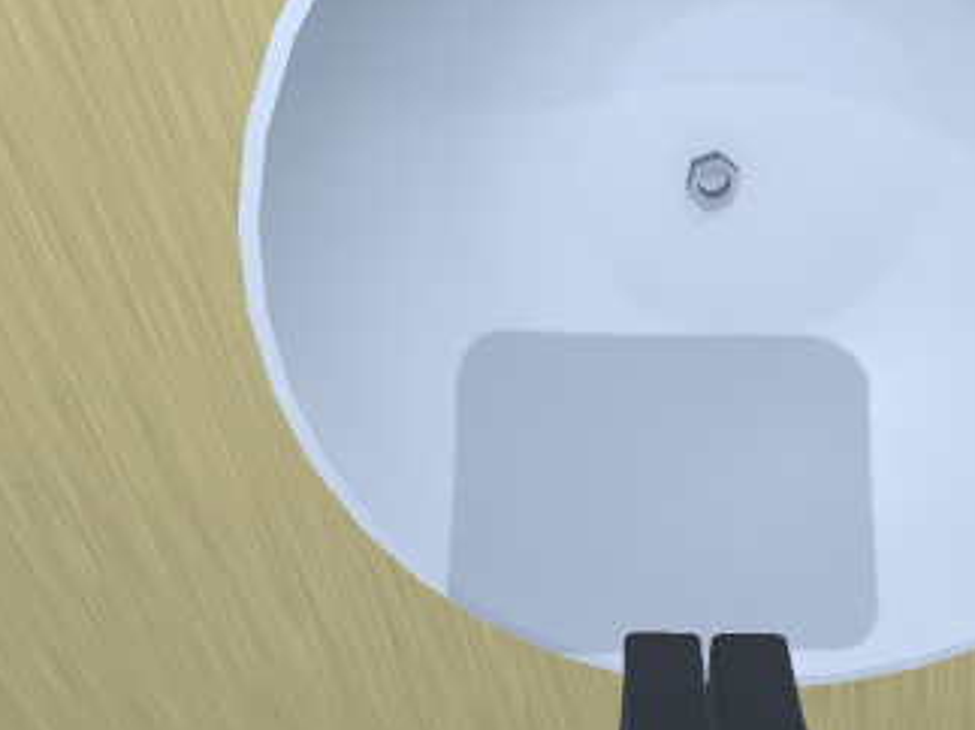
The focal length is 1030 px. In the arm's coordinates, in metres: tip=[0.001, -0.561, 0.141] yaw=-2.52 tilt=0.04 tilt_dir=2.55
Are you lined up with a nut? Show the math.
Nut: at (713, 194)
Where the gripper would land: (641, 198)
Error right in the picture ≈ 0.015 m
Error up in the picture ≈ 0.003 m
Picture right, in the arm's axes = (cos(yaw), sin(yaw)) = (cos(-2.52), sin(-2.52)) = (-0.813, -0.582)
Picture up, in the arm's axes = (-sin(yaw), cos(yaw)) = (0.582, -0.813)
Move = error right × picture right + error up × picture up = 0.015 × (-0.813, -0.582) + 0.003 × (0.582, -0.813) = (-0.010, -0.011) m
Target = tip + move = (0.001, -0.561) + (-0.010, -0.011) = (-0.009, -0.572) m
Distance to move = √((-0.010)² + (-0.011)²) = 0.015 m
Lined up (within 0.02 m)? 0.015 < 0.02, so yes
